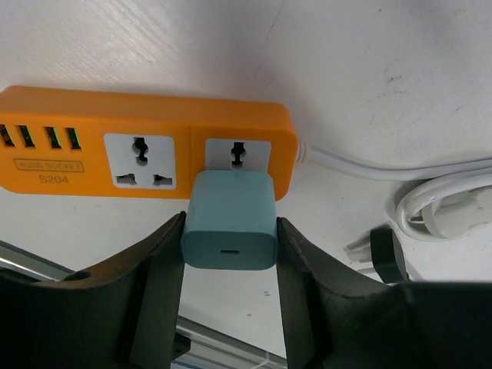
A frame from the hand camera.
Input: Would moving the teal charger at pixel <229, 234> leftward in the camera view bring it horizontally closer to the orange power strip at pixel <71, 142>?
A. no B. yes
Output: B
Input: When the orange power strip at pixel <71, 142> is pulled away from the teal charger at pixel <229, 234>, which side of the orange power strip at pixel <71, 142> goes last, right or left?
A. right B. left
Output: A
